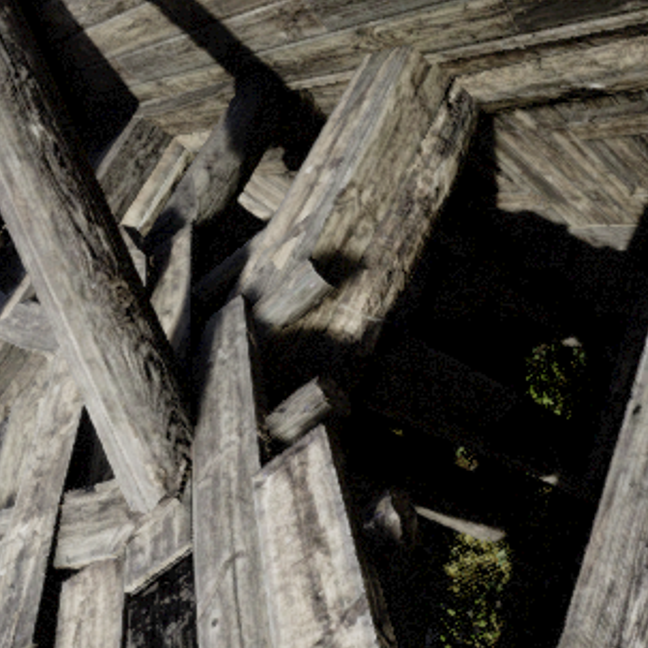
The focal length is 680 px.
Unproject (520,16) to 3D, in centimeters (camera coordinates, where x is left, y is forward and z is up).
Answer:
(-110, 354, 175)

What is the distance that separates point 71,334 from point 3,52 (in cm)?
147

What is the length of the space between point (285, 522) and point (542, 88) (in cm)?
299

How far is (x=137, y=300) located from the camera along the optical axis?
3584 millimetres

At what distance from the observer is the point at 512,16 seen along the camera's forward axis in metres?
3.57

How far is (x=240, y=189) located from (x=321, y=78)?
3.61 feet

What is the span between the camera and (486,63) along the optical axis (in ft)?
13.7

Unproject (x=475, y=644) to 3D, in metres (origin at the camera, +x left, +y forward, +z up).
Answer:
(-1.58, 7.28, -3.15)

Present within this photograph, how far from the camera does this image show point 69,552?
12.0 feet

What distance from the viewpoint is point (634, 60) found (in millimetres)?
3495

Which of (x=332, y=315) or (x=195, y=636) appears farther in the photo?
(x=332, y=315)

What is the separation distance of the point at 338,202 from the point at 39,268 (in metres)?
1.58

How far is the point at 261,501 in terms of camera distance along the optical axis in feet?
9.31

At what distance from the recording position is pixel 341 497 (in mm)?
2593

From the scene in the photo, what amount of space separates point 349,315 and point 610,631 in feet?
7.90

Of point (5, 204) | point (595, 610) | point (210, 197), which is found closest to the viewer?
point (595, 610)

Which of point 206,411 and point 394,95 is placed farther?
point 394,95

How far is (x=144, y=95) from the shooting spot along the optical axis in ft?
23.7

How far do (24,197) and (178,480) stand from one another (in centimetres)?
152

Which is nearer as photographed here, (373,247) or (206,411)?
(206,411)

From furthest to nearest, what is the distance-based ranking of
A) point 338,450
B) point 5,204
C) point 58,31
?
point 58,31 > point 5,204 > point 338,450

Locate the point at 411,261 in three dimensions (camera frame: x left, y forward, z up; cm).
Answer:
(-57, 432, 41)

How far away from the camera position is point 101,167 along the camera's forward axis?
7.28 meters
